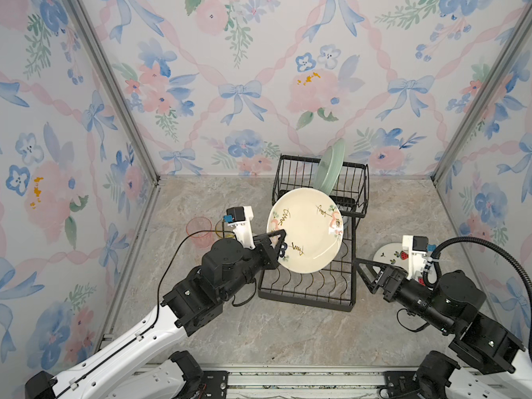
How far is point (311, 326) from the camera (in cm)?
85.3
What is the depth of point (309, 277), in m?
0.938
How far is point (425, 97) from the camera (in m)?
0.998
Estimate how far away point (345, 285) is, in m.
0.911
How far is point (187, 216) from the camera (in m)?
1.097
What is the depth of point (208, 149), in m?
1.161
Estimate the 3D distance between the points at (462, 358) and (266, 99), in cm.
87.7
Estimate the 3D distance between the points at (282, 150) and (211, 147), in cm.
27.9
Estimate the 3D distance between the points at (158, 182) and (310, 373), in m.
0.924
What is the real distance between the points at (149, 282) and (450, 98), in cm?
116.6
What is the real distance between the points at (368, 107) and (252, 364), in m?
0.890
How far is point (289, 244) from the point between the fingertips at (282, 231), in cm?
3.4
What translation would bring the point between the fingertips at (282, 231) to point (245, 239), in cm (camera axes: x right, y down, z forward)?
-7.7, 0.9, -8.0
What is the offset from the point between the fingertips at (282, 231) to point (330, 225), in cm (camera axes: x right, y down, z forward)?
11.9, -1.3, 3.6
